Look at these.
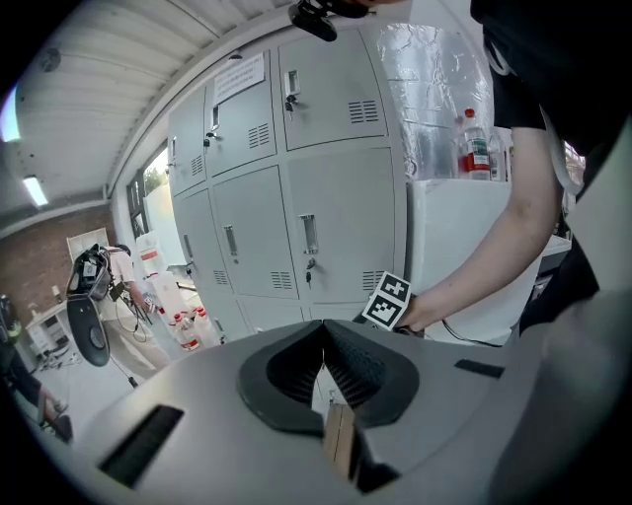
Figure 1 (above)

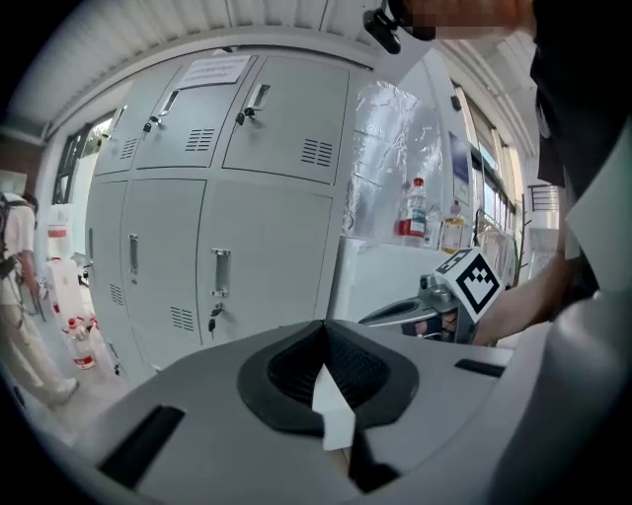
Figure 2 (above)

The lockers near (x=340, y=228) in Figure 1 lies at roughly 0.365m from the camera.
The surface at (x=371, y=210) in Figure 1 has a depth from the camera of 0.337m.
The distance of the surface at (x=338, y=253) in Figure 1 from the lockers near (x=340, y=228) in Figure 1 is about 0.068m.
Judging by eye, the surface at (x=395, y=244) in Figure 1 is 0.350m from the camera.
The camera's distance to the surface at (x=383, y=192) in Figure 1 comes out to 0.320m.
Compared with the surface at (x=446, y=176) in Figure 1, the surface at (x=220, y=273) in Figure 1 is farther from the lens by 0.177m.
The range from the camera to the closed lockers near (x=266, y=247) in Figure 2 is 0.298m.
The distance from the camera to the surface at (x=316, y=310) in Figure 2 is 0.339m.
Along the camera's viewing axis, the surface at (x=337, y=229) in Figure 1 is 0.368m out.
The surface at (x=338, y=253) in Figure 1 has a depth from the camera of 0.388m.
